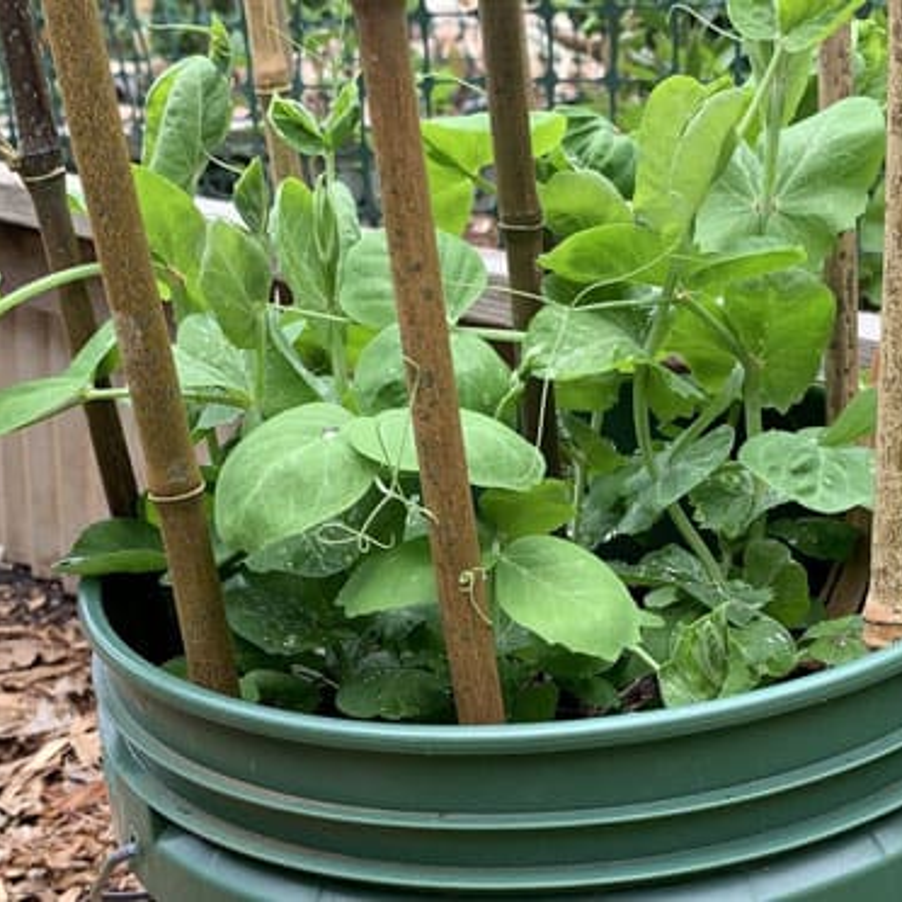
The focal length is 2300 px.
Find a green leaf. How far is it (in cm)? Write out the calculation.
Position in the image: (478, 447)
Edges: (345, 430), (544, 464)
Apparent span = sqrt((544 - 345)**2 + (464 - 430)**2) = 202 px
Physical span ~ 6.7 cm
Distance = focal length * physical span / apparent span = 2300 * 6.7 / 202 = 76.3 cm
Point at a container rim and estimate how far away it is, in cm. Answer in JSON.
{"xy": [595, 726], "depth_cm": 71.8}
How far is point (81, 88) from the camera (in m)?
0.748
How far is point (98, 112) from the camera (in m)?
0.746
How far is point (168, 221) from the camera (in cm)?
88.1
